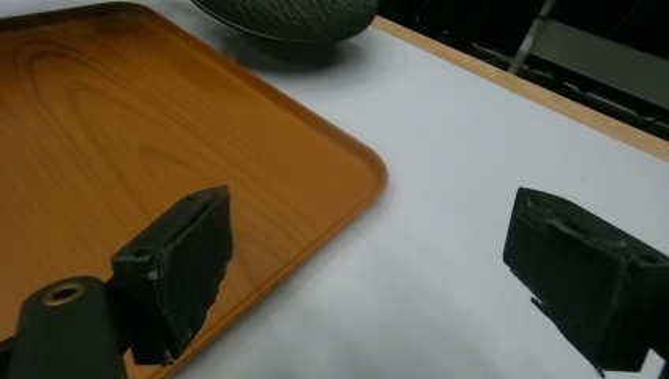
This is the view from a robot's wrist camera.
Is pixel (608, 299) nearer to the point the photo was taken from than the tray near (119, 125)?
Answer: yes
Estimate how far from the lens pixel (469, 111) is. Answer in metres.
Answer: 0.350
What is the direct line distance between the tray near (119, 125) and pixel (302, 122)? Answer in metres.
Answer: 0.142
